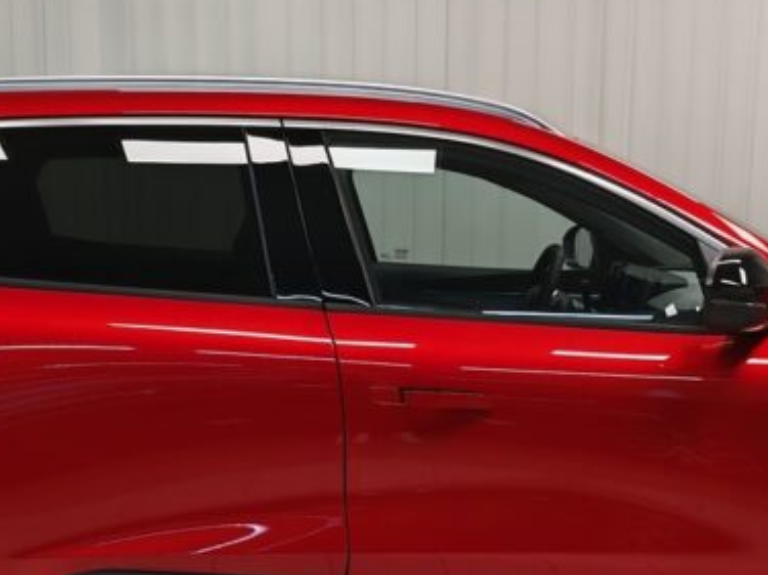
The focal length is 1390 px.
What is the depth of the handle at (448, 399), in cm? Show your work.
Endpoints: (394, 398), (491, 405)
Real size ≈ 20.1 cm
Size in the image = √((491 - 394)² + (405 - 398)²) = 97 px
Distance = focal length × real size / size in the image = 1390 × 20.1 / 97 = 288.0 cm
